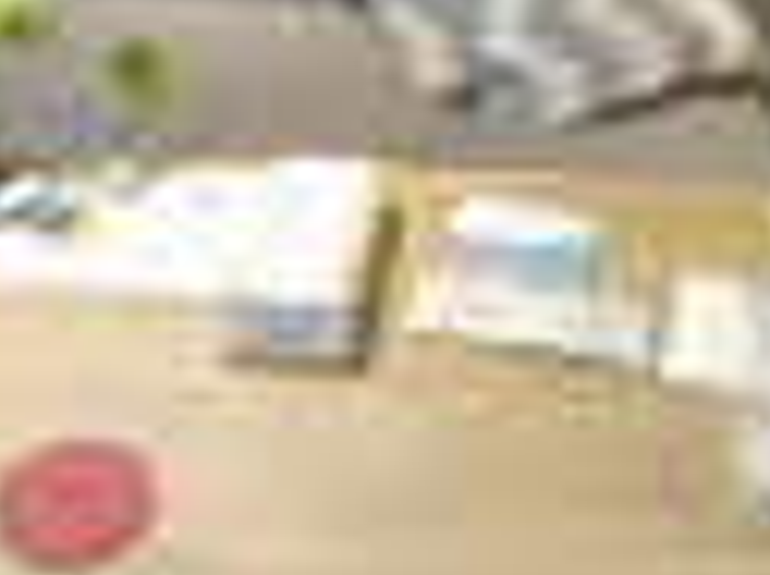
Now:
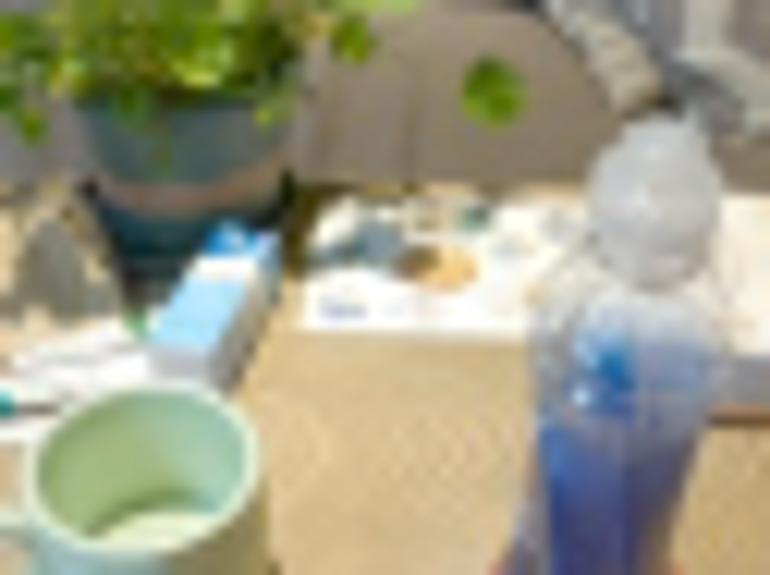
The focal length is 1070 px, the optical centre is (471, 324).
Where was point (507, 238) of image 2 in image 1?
[151, 205]
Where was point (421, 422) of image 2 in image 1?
[5, 354]
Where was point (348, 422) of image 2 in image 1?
out of view
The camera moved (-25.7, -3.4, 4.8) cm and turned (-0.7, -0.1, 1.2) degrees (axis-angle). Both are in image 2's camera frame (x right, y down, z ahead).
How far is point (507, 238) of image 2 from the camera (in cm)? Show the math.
In image 1: (151, 205)
Lens distortion: too large to triangulate
Depth ≈ 70.4 cm
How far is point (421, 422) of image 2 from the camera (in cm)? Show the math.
In image 1: (5, 354)
Lens distortion: too large to triangulate
Depth ≈ 56.4 cm
